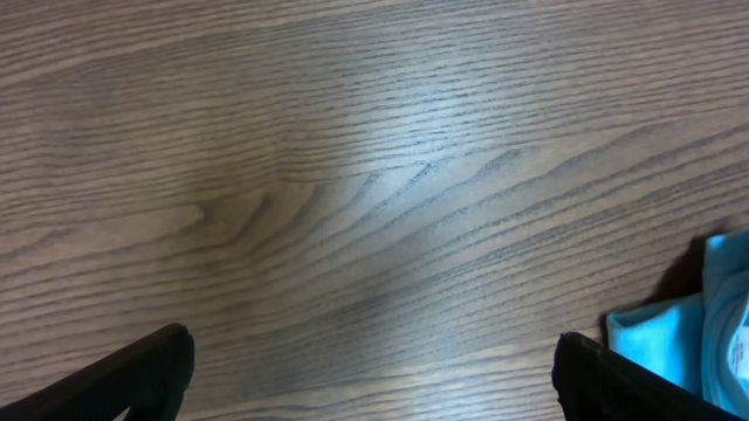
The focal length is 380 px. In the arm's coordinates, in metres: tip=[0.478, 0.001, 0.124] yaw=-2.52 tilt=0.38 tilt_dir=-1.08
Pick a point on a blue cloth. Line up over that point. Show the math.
Blue cloth: at (674, 335)
Spot straight below the gripper: (361, 251)
Gap right in the image ≈ 0.190 m
Gap up in the image ≈ -0.050 m
Image right, in the arm's axes = (cos(yaw), sin(yaw)) = (cos(-2.52), sin(-2.52)) = (-0.813, -0.582)
Image up, in the arm's axes = (-sin(yaw), cos(yaw)) = (0.582, -0.813)
Move = gap right × image right + gap up × image up = 0.190 × (-0.813, -0.582) + (-0.050) × (0.582, -0.813) = (-0.184, -0.070) m
Target = tip + move = (0.478, 0.001) + (-0.184, -0.070) = (0.294, -0.069) m
Length of the move = √((-0.184)² + (-0.070)²) = 0.197 m
Lined up already (within 0.02 m)? 0.197 ≥ 0.02, so no
